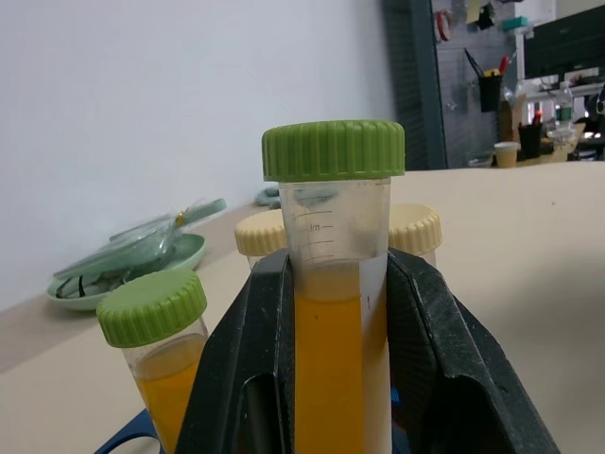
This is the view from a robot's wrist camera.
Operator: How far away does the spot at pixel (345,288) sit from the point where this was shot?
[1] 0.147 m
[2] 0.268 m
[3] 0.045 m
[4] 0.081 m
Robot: [4]
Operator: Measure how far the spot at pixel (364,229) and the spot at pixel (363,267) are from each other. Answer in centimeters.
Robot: 0.8 cm.
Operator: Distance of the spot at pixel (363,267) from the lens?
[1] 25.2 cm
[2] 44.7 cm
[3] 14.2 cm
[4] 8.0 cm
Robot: [4]
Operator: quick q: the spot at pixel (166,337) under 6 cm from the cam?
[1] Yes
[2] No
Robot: [2]
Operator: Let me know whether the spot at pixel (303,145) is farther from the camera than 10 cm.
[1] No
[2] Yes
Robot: [1]
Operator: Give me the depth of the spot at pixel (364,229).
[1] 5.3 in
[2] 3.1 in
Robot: [2]
